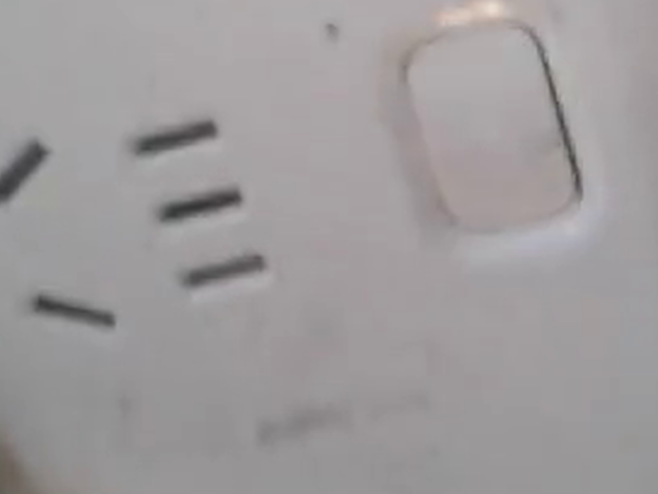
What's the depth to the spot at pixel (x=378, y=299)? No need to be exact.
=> 0.09 m
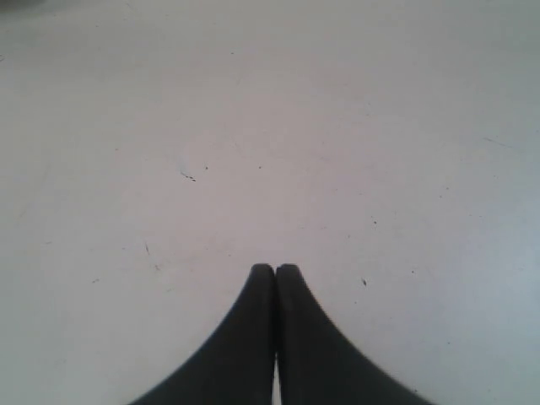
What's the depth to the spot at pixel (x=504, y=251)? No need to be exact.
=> 0.28 m
